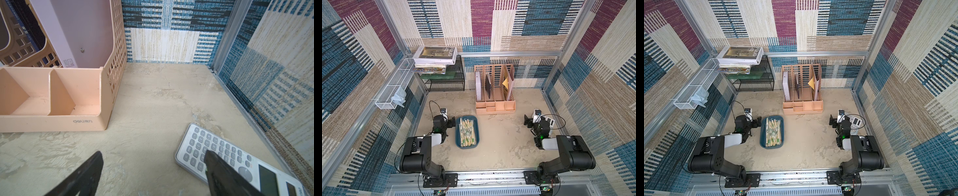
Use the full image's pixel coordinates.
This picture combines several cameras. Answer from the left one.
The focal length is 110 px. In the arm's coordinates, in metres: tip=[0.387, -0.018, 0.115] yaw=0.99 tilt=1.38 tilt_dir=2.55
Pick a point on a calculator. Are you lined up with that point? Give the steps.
Calculator: pixel (219, 149)
Where the gripper would land if lowered straight down: (151, 195)
Error right in the image ≈ 0.115 m
Error up in the image ≈ 0.056 m
Image right, in the arm's axes = (cos(yaw), sin(yaw)) = (cos(0.99), sin(0.99)) = (0.549, 0.836)
Image up, in the arm's axes = (-sin(yaw), cos(yaw)) = (-0.836, 0.549)
Move = error right × image right + error up × image up = 0.115 × (0.549, 0.836) + 0.056 × (-0.836, 0.549) = (0.016, 0.127) m
Target = tip + move = (0.387, -0.018) + (0.016, 0.127) = (0.403, 0.109) m
Length of the move = √(0.016² + 0.127²) = 0.128 m
Lined up (within 0.02 m)? 0.128 ≥ 0.02, so no
